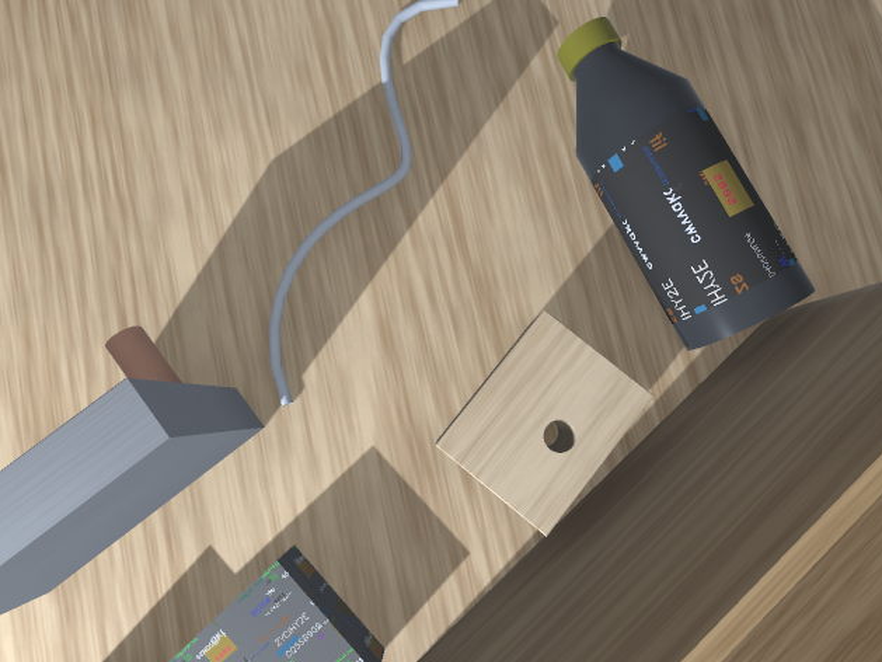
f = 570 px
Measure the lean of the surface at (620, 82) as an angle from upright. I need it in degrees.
57°

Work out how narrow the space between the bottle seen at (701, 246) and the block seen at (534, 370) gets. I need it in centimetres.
3.2 centimetres

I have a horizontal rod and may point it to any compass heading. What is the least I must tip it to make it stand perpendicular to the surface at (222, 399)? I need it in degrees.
0°

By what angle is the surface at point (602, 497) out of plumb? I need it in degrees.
0°

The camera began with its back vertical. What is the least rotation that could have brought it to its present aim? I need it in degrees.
82°

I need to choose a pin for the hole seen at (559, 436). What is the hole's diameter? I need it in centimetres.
1.5 centimetres

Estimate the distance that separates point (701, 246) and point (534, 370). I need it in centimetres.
9.2 centimetres

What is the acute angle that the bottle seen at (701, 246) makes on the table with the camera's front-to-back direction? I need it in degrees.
22°

